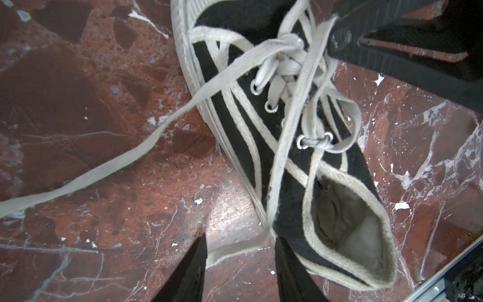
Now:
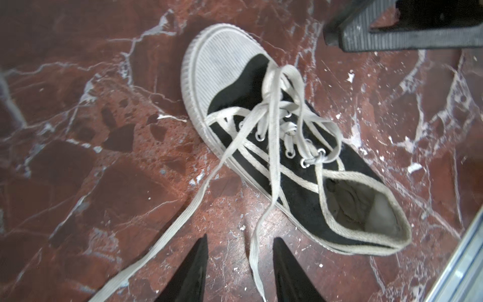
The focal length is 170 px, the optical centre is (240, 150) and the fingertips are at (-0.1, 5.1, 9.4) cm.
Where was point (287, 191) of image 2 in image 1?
[267, 171]
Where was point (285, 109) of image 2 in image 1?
[302, 66]
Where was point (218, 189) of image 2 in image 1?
[184, 144]
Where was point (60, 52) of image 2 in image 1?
out of view
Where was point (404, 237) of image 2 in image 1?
[386, 278]
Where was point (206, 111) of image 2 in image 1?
[194, 19]
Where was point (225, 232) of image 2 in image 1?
[175, 198]
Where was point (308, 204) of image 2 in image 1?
[288, 197]
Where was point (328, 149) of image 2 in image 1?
[337, 138]
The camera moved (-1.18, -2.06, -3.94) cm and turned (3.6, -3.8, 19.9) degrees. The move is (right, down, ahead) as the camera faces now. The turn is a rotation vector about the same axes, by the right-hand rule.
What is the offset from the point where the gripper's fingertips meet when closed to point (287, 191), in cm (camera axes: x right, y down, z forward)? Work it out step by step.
In image 1: (267, 171)
Lens distortion: small, but non-square pixels can throw off triangulation
Depth ≈ 13.9 cm
Right of the camera ≈ 3.9 cm
Down from the camera ≈ 3.1 cm
Offset = (right, down, depth) - fingertips = (3.9, 3.1, 13.9) - (-0.1, 5.1, 9.4) = (4.0, -2.0, 4.5) cm
Between the fingers? no
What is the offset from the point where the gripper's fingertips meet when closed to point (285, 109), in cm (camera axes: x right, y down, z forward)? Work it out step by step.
In image 1: (302, 66)
Lens distortion: small
With the camera's turn undone = (302, 66) rotated by (-3.6, 3.8, -19.9) degrees = (282, 60)
Parallax in y = 60 - 109 = -49 px
Pixels from centre = 60 - 150 = -90 px
Depth = (focal length · move down - pixels from centre · move ahead) / parallax = (170 · (-2.06) - (-90) · (-3.94)) / (-49) = (-350.2 - 354.6) / (-49) = -704.8 / (-49) = 14.4 cm
Right of the camera ≈ 3.8 cm
Down from the camera ≈ -3.2 cm
Offset = (right, down, depth) - fingertips = (3.8, -3.2, 14.4) - (-0.1, 5.1, 9.4) = (3.9, -8.3, 5.0) cm
Between the fingers? no
